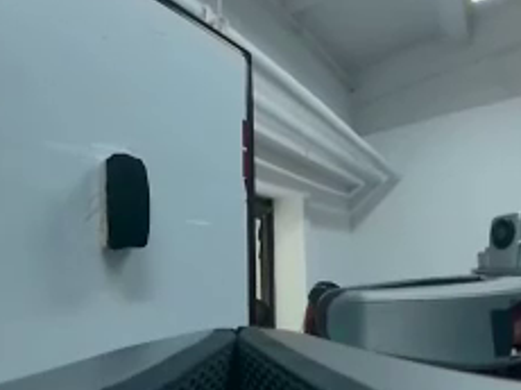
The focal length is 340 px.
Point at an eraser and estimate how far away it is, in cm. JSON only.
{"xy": [125, 198], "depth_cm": 40.9}
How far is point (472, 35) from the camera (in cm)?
288.3
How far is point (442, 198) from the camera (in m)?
2.723
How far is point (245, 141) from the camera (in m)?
0.680
